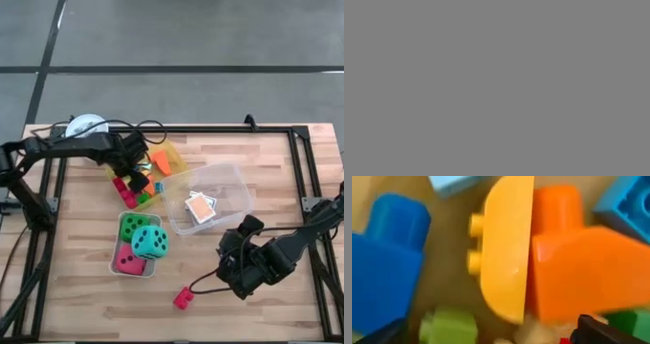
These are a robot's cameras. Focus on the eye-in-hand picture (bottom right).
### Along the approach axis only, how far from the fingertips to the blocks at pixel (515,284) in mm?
17 mm.

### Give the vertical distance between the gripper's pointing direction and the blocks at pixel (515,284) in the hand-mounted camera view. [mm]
Up 11 mm.

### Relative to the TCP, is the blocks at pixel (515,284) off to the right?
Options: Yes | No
Yes

